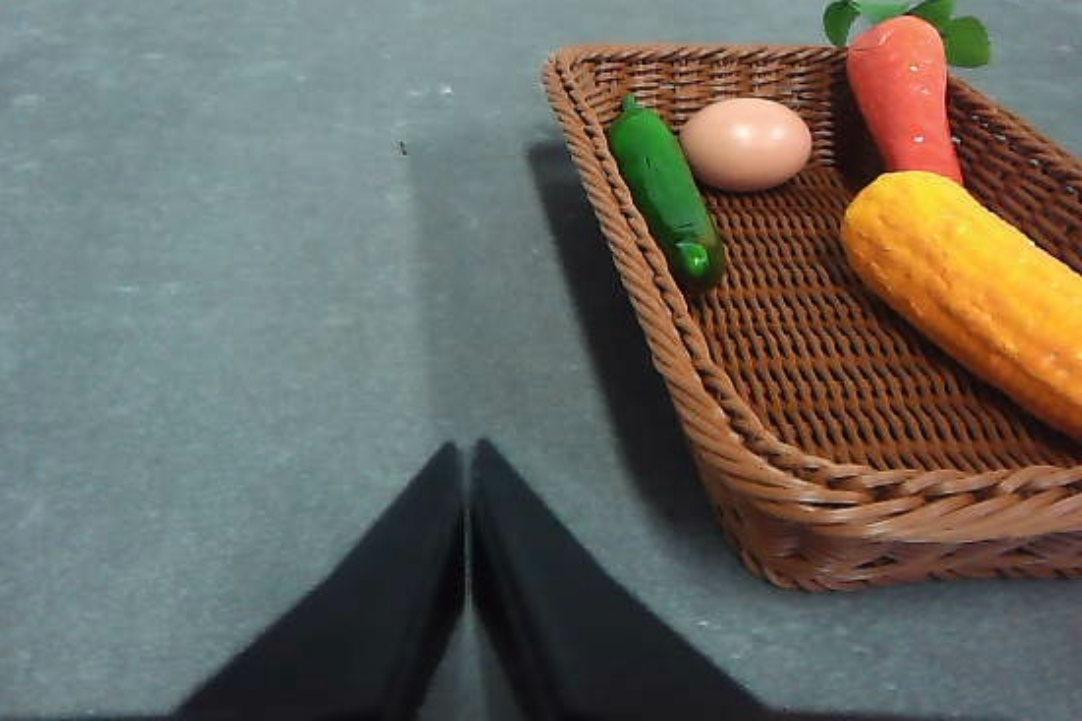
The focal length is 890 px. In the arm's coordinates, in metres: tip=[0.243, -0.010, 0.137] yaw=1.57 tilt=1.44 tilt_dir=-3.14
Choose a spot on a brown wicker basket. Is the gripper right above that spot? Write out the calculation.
Brown wicker basket: pixel (650, 317)
Spot straight below the gripper: below the image
Gap right in the image ≈ 0.051 m
Gap up in the image ≈ 0.117 m
Image right, in the arm's axes = (cos(yaw), sin(yaw)) = (cos(1.57), sin(1.57)) = (0.001, 1.000)
Image up, in the arm's axes = (-sin(yaw), cos(yaw)) = (-1.000, 0.001)
Move = gap right × image right + gap up × image up = 0.051 × (0.001, 1.000) + 0.117 × (-1.000, 0.001) = (-0.117, 0.051) m
New position = tip + move = (0.243, -0.010) + (-0.117, 0.051) = (0.126, 0.041) m
Length of the move = √((-0.117)² + 0.051²) = 0.128 m
Lined up (within 0.02 m)? 0.128 ≥ 0.02, so no
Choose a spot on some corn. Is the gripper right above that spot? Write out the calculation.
Corn: pixel (974, 293)
Spot straight below the gripper: below the image
Gap right in the image ≈ 0.168 m
Gap up in the image ≈ 0.162 m
Image right, in the arm's axes = (cos(yaw), sin(yaw)) = (cos(1.57), sin(1.57)) = (0.001, 1.000)
Image up, in the arm's axes = (-sin(yaw), cos(yaw)) = (-1.000, 0.001)
Move = gap right × image right + gap up × image up = 0.168 × (0.001, 1.000) + 0.162 × (-1.000, 0.001) = (-0.162, 0.168) m
New position = tip + move = (0.243, -0.010) + (-0.162, 0.168) = (0.081, 0.158) m
Length of the move = √((-0.162)² + 0.168²) = 0.233 m
Lined up (within 0.02 m)? 0.233 ≥ 0.02, so no
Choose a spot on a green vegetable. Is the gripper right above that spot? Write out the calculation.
Green vegetable: pixel (666, 191)
Spot straight below the gripper: below the image
Gap right in the image ≈ 0.080 m
Gap up in the image ≈ 0.237 m
Image right, in the arm's axes = (cos(yaw), sin(yaw)) = (cos(1.57), sin(1.57)) = (0.001, 1.000)
Image up, in the arm's axes = (-sin(yaw), cos(yaw)) = (-1.000, 0.001)
Move = gap right × image right + gap up × image up = 0.080 × (0.001, 1.000) + 0.237 × (-1.000, 0.001) = (-0.237, 0.080) m
New position = tip + move = (0.243, -0.010) + (-0.237, 0.080) = (0.006, 0.070) m
Length of the move = √((-0.237)² + 0.080²) = 0.250 m
Lined up (within 0.02 m)? 0.250 ≥ 0.02, so no
